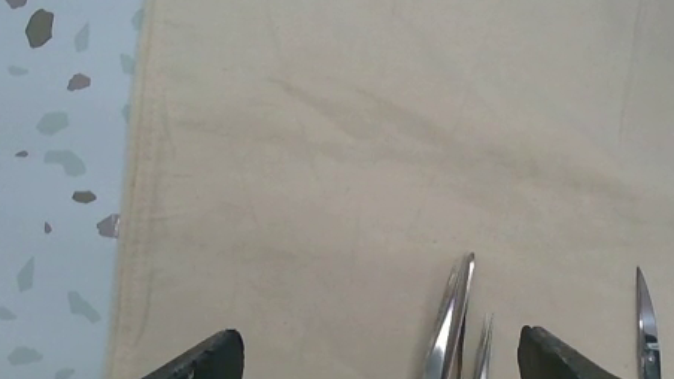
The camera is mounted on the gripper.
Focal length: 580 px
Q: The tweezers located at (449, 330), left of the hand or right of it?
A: My answer: right.
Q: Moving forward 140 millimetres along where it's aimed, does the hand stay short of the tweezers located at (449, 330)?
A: No.
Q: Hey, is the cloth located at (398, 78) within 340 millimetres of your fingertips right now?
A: Yes.
